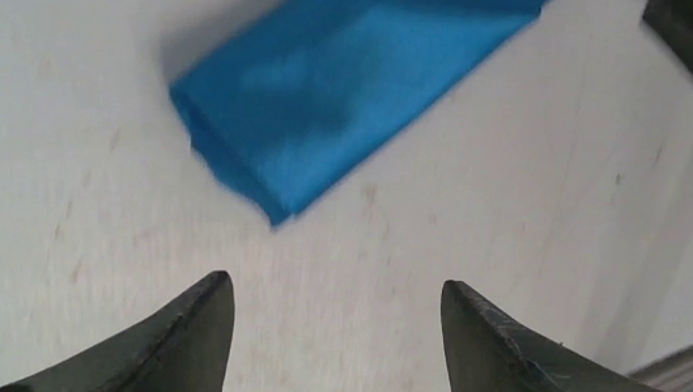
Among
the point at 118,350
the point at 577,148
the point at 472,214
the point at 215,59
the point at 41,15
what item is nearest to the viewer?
the point at 118,350

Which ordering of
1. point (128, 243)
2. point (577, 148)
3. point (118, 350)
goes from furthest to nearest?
point (577, 148) → point (128, 243) → point (118, 350)

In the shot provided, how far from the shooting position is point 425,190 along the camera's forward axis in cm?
33.6

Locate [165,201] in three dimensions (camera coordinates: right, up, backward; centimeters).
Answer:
(-8.2, -0.3, -25.2)

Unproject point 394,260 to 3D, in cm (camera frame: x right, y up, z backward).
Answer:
(2.9, -4.0, -34.6)

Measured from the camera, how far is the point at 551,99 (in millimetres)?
362

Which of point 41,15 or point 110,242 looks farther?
point 110,242

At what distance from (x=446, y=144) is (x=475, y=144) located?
24mm

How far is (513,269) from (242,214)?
0.23 metres

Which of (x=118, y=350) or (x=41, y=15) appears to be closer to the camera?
(x=118, y=350)

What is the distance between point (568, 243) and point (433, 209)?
6.18 inches

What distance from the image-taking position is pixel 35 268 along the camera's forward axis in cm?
23.4

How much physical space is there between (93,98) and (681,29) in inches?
9.84

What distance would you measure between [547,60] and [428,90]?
0.365 feet

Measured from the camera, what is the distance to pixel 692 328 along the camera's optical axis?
0.67 m

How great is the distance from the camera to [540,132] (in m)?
0.37

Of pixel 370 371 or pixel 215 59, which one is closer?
pixel 215 59

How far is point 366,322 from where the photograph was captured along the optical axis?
35.6cm

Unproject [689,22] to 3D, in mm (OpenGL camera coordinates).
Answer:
(148, 75, -247)

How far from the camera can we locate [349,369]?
1.202 feet

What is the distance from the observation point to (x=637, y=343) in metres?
0.60

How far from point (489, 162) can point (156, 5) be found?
0.719 ft

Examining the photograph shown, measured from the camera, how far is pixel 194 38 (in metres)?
0.23
